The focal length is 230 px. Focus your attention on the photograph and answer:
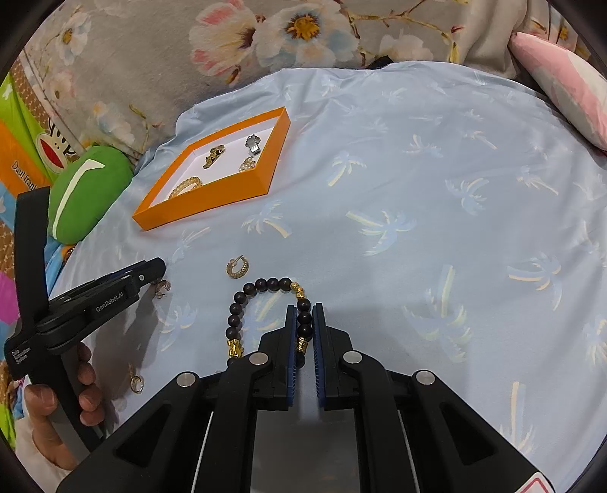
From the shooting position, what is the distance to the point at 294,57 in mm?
378

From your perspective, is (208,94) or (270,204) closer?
(270,204)

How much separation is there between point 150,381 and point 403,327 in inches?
6.97

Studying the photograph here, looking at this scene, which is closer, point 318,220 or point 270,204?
point 318,220

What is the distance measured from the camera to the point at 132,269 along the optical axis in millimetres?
160

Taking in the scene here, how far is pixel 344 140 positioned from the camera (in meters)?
0.25

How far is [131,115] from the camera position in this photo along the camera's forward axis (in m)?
0.43

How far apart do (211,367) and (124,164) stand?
27.94 inches

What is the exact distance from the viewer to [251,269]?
0.555 feet

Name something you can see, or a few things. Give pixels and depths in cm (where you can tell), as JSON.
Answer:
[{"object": "gold hoop earring", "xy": [238, 267]}, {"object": "orange tray", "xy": [200, 206], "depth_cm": 24.3}, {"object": "dark bead bracelet", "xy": [265, 286]}]

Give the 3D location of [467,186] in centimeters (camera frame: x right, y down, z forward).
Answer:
(13.5, -5.7, 15.5)

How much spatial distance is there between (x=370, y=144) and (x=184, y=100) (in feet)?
1.68

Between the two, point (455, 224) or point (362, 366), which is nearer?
point (362, 366)

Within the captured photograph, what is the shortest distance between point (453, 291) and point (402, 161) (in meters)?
0.14

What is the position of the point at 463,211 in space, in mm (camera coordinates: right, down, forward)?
(116, -32, 141)

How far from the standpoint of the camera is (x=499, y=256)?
111mm

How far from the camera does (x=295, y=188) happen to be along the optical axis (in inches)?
8.52

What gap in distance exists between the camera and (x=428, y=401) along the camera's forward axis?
0.05 m
